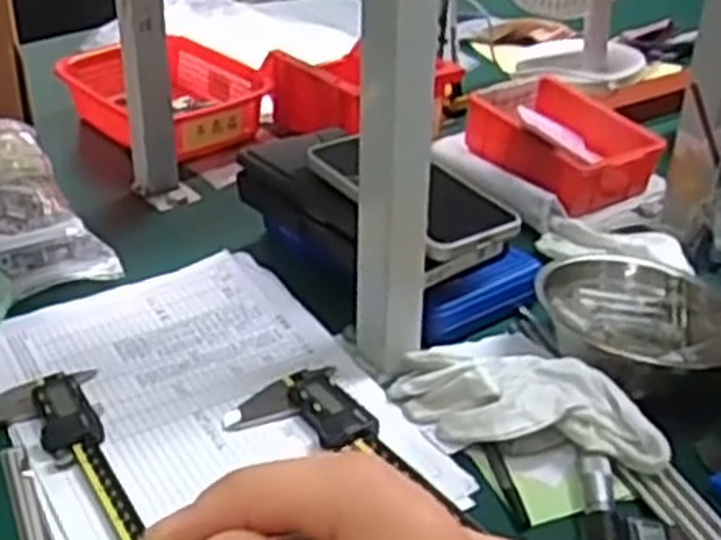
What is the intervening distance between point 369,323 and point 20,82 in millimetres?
481

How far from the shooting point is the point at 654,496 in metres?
0.547

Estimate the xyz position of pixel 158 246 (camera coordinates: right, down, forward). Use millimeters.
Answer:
(-159, -19, 773)

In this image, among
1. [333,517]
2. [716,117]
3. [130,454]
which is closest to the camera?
[333,517]

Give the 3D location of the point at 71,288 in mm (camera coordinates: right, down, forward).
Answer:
(-208, 14, 703)

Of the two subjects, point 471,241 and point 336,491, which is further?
point 471,241

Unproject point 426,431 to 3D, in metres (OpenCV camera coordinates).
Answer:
(0.038, 0.094, 0.587)

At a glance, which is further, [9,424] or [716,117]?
[716,117]

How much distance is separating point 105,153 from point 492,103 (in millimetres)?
384

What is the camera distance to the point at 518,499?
0.543 m

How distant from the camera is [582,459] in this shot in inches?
22.04

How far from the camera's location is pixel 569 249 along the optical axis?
75.2 cm

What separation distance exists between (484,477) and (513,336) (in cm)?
12.7

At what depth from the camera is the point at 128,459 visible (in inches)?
22.15

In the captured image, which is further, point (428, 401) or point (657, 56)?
point (657, 56)

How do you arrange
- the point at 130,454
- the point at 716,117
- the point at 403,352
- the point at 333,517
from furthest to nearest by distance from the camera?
1. the point at 716,117
2. the point at 403,352
3. the point at 130,454
4. the point at 333,517

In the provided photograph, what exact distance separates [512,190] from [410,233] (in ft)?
0.741

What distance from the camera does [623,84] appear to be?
1.029m

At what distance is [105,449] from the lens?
1.856ft

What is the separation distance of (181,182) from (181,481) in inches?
14.15

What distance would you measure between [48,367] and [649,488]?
370 millimetres

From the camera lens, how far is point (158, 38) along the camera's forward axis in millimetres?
769

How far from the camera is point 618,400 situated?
1.852 feet
